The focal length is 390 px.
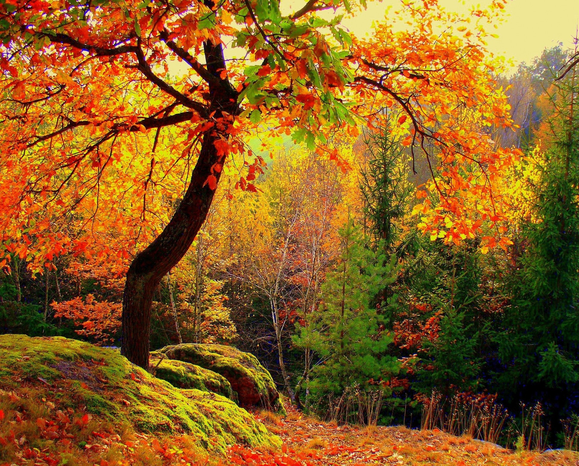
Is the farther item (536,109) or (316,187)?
(536,109)

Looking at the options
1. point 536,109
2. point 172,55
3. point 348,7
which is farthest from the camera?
point 536,109

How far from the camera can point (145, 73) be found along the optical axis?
375 cm

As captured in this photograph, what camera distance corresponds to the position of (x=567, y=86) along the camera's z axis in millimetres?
8883

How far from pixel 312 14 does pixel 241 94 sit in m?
1.95

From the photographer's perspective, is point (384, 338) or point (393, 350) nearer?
point (384, 338)

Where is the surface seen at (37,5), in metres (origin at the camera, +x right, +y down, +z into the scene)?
(-1.72, -1.55, 2.64)

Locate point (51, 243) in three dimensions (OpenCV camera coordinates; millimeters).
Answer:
(-2755, 124, 4488)

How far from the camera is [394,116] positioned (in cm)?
551

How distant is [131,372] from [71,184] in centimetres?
704

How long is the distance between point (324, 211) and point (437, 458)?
350 inches

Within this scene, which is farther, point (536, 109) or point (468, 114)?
point (536, 109)

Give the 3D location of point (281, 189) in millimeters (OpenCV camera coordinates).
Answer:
(-379, -2148, 19094)

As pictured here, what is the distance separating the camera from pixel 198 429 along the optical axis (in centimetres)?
343

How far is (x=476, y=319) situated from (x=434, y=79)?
8.31 meters

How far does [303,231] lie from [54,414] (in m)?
11.4

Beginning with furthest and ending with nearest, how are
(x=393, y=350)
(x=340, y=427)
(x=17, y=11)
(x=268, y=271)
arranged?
(x=268, y=271) > (x=393, y=350) > (x=340, y=427) > (x=17, y=11)

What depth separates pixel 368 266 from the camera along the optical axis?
9109 mm

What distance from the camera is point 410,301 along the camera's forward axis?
11.2m

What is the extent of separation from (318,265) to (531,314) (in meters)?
5.89

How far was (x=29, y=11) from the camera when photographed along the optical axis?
2.85m

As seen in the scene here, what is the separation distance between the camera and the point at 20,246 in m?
4.71

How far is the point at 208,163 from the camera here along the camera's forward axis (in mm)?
4195
